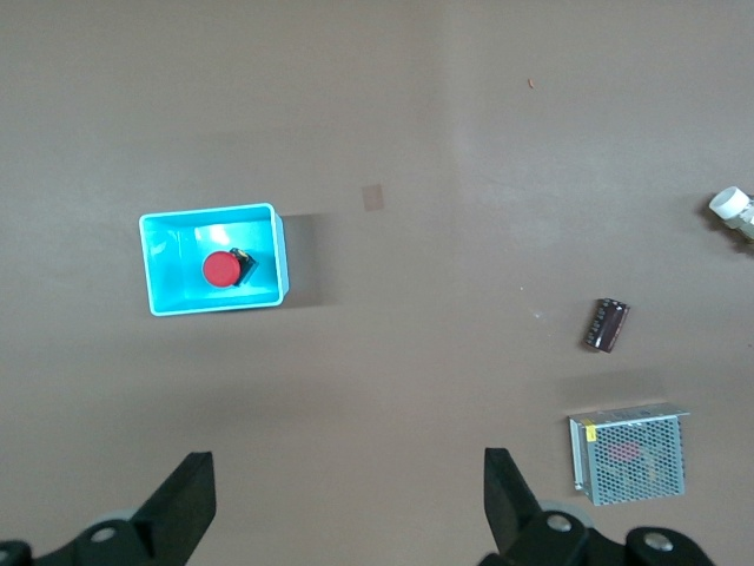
Q: Can I get the width of the red button at x=220, y=264 in mm?
A: 40 mm
